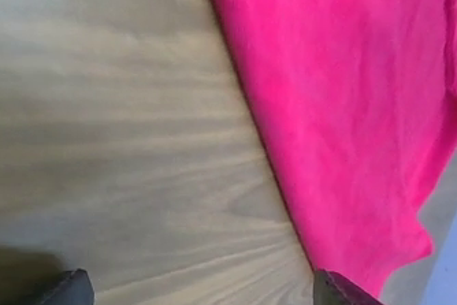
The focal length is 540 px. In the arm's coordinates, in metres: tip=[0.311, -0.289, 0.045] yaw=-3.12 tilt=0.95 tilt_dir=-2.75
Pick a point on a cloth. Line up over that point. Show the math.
Cloth: at (363, 0)
Where the gripper would land: (125, 244)
Gap right in the image ~ 0.130 m
Gap up in the image ~ 0.051 m
Image right, in the arm's axes = (cos(yaw), sin(yaw)) = (cos(-3.12), sin(-3.12)) = (-1.000, -0.022)
Image up, in the arm's axes = (-sin(yaw), cos(yaw)) = (0.022, -1.000)
Move = gap right * image right + gap up * image up = 0.130 * (-1.000, -0.022) + 0.051 * (0.022, -1.000) = (-0.129, -0.054) m
Target = tip + move = (0.311, -0.289) + (-0.129, -0.054) = (0.182, -0.343) m
Distance to move = sqrt((-0.129)**2 + (-0.054)**2) = 0.140 m
Lined up before the move (within 0.02 m)? 0.140 >= 0.02, so no
